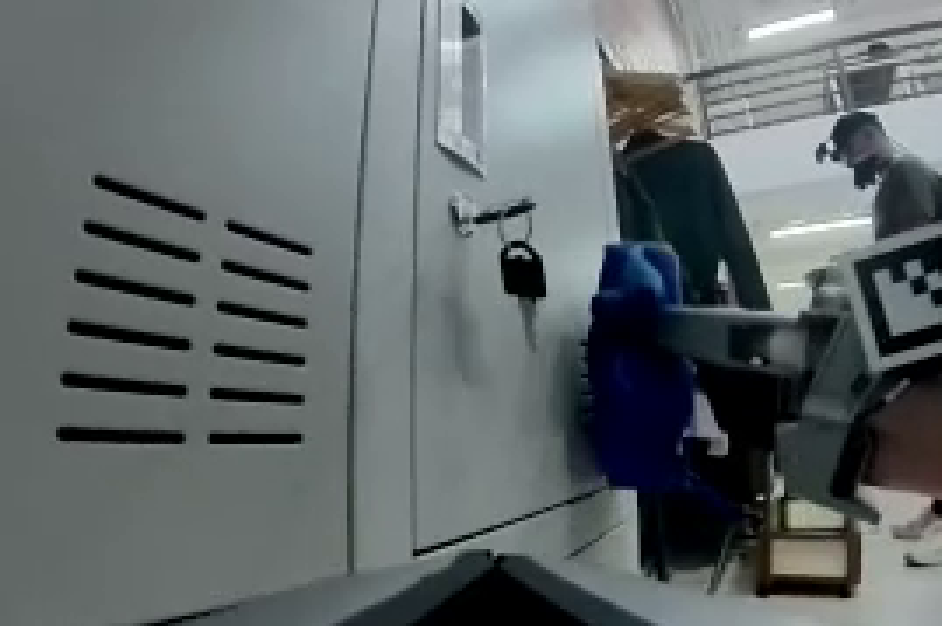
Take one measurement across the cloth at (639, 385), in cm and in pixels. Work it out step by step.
Real size: about 15.4 cm
Endpoints: (639, 246), (639, 487)
Size in the image = 487 - 246 = 241 px
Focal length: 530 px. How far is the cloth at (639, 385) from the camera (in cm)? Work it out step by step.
Depth = focal length * real size / size in the image = 530 * 15.4 / 241 = 33.9 cm
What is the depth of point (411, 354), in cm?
19.3
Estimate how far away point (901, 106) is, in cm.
398.4
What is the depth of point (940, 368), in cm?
23.9
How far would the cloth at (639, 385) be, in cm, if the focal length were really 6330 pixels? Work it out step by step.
Depth = focal length * real size / size in the image = 6330 * 15.4 / 241 = 404.5 cm
